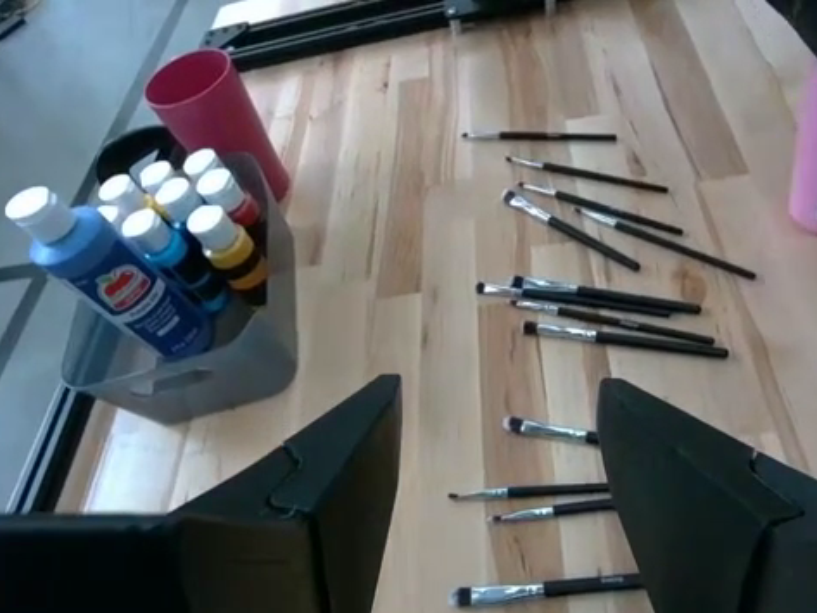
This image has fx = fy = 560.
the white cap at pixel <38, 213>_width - 3.6 cm
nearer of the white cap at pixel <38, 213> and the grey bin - the white cap
